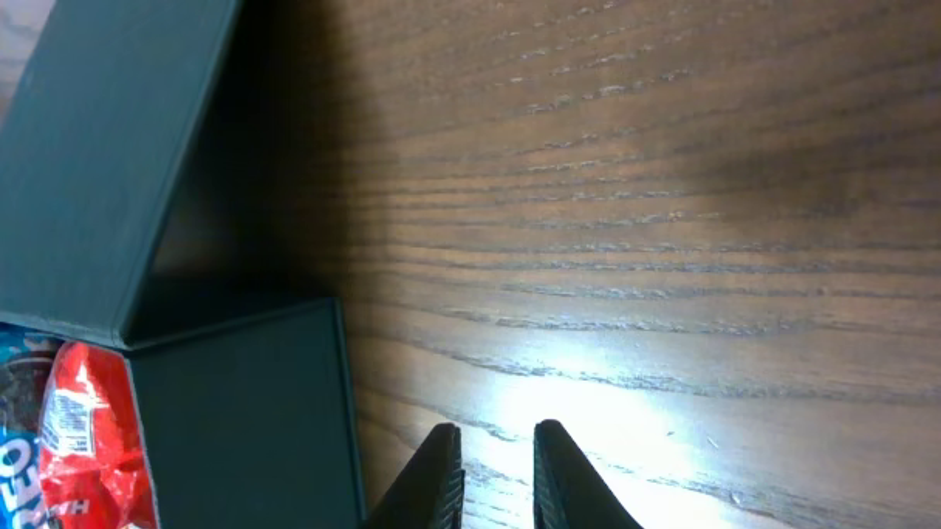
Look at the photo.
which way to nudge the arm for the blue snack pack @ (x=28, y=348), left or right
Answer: Left, no doubt.
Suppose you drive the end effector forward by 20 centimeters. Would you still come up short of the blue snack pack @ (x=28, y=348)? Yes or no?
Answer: no
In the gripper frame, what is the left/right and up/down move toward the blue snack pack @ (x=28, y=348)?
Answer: Move 21.7 centimeters to the left and 5.7 centimeters down.
